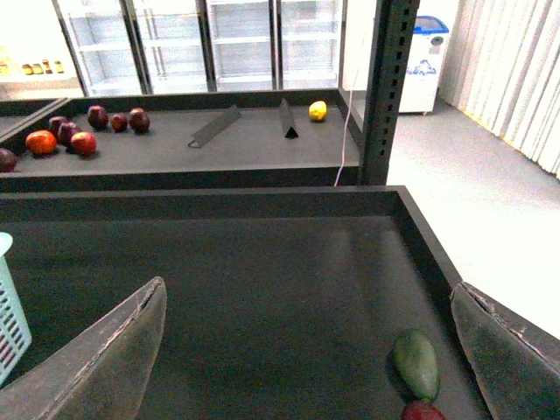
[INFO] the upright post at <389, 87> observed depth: 697 mm
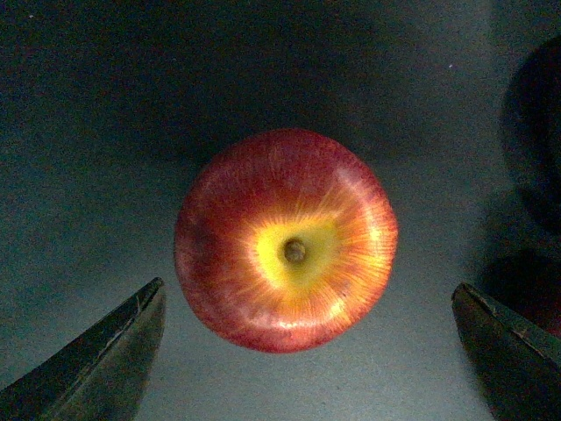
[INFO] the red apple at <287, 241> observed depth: 99 mm
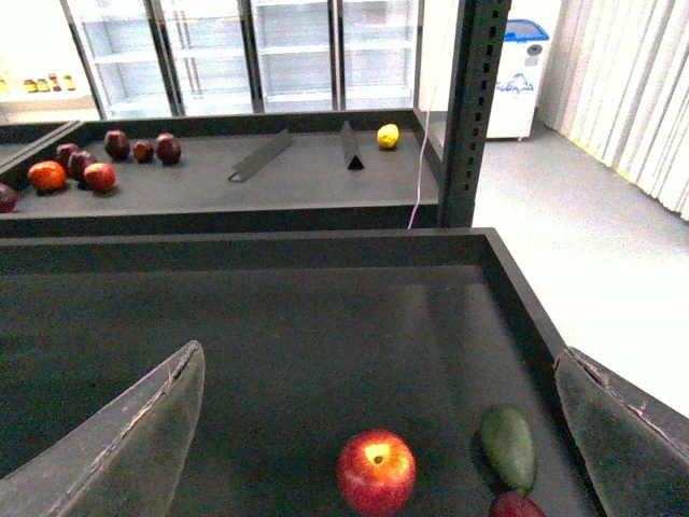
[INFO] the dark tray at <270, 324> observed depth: 697 mm
